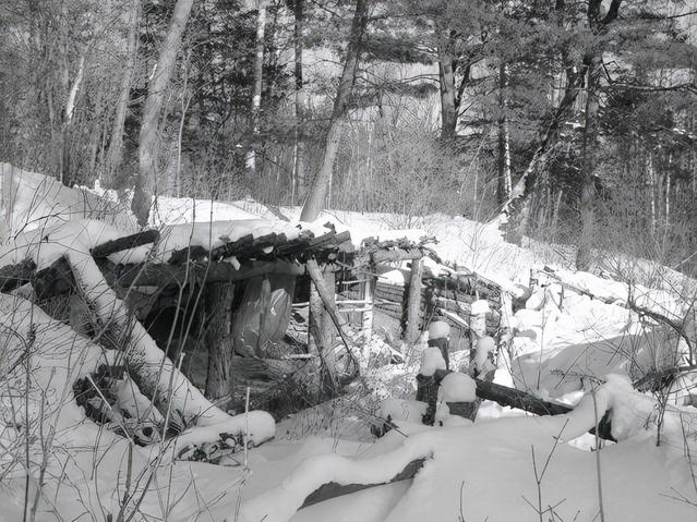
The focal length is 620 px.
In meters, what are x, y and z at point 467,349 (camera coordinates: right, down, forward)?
(2.17, 1.61, 11.33)

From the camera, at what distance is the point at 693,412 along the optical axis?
3754 millimetres

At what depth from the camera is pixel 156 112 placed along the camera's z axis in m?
11.7

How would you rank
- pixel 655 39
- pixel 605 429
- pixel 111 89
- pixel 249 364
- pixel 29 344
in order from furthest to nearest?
pixel 655 39 > pixel 111 89 > pixel 249 364 > pixel 605 429 > pixel 29 344

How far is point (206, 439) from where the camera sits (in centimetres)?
340

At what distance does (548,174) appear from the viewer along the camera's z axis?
24.0 m

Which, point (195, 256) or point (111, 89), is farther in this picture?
point (111, 89)

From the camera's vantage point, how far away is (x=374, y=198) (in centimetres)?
1895

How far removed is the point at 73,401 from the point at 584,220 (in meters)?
15.1

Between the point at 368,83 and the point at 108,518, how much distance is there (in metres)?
15.1

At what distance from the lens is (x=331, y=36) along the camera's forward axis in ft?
50.2

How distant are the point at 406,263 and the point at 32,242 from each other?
29.0 feet

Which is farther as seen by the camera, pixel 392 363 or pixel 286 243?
pixel 392 363

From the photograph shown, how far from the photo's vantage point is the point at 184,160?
23381 mm

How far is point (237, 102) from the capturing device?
24.5m

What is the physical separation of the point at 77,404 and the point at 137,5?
41.2 feet

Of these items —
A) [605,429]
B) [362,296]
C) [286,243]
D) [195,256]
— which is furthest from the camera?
[362,296]

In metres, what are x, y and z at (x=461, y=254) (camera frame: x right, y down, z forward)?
(2.93, -0.17, 15.99)

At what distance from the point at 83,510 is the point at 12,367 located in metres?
0.75

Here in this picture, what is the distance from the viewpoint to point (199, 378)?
26.0 ft

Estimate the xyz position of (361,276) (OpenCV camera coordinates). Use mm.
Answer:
(243, 284, 11508)

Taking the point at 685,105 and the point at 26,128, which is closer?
the point at 26,128

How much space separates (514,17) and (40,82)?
44.1ft
